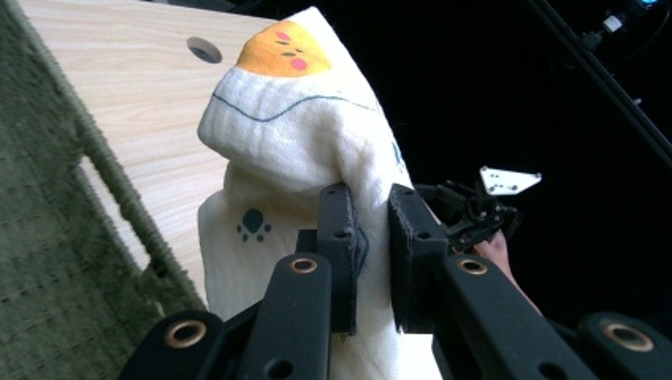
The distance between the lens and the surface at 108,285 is 235 millimeters.
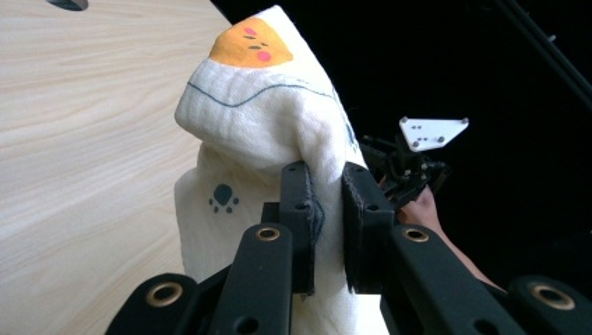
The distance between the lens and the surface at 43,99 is 264 millimeters.
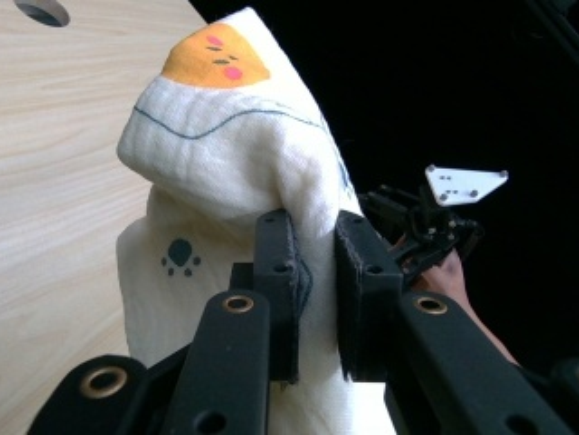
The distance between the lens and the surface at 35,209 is 270 millimeters.
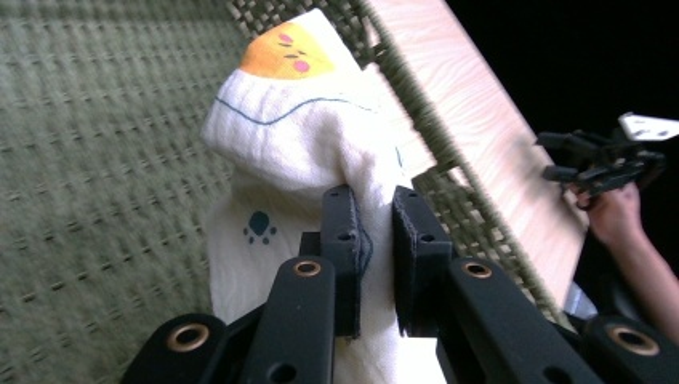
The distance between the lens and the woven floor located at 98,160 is 203 millimeters.
